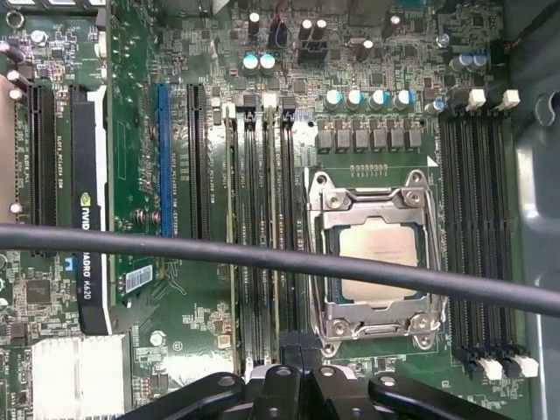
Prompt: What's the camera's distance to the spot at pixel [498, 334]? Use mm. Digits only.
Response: 196

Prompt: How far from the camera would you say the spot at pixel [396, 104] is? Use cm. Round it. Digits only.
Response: 20

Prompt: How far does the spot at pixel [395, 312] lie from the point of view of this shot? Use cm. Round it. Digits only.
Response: 19

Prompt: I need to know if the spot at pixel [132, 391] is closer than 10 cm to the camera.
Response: no

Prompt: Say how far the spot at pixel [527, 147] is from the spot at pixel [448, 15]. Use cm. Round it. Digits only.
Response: 9

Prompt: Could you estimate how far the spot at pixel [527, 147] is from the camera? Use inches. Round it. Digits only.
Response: 8

